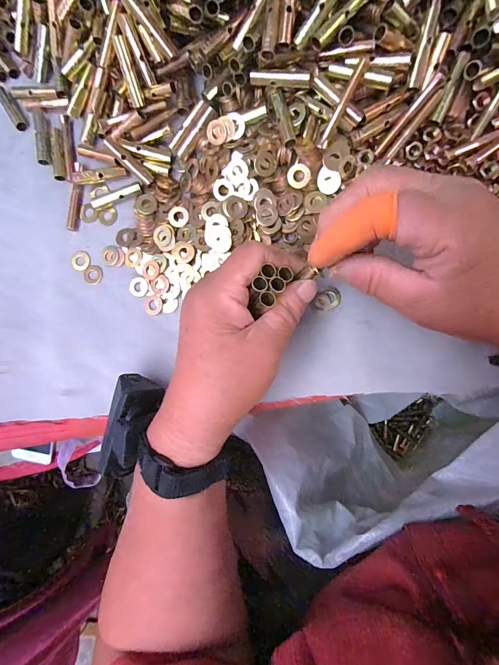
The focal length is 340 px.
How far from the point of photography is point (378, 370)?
250 mm

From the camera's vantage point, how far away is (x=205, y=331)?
187mm

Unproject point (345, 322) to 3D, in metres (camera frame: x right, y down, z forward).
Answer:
(0.073, -0.008, 0.256)

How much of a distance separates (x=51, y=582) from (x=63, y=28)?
83.2 cm

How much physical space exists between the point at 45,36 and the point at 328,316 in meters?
0.324

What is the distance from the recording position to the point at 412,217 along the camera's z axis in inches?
6.02

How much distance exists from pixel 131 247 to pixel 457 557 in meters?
0.345

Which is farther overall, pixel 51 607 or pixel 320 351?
pixel 51 607

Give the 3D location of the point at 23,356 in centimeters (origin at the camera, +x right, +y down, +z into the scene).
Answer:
(-19.9, 2.1, 29.4)

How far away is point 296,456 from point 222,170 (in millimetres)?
285

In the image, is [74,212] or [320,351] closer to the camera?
[320,351]

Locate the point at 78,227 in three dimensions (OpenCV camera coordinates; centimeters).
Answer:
(-14.7, -9.0, 28.8)

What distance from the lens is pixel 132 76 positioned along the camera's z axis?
0.849ft

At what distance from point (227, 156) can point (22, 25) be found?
0.666 ft

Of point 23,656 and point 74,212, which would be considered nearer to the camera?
point 74,212

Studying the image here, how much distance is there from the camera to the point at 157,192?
0.277 meters

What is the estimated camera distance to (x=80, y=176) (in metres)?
0.287

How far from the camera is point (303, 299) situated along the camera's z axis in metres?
0.210

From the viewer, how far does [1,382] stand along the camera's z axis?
0.288 metres

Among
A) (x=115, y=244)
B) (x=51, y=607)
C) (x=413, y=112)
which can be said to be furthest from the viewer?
(x=51, y=607)

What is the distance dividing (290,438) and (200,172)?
0.277m

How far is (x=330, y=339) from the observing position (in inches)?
10.13

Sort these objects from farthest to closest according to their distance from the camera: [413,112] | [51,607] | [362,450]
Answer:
[51,607]
[362,450]
[413,112]
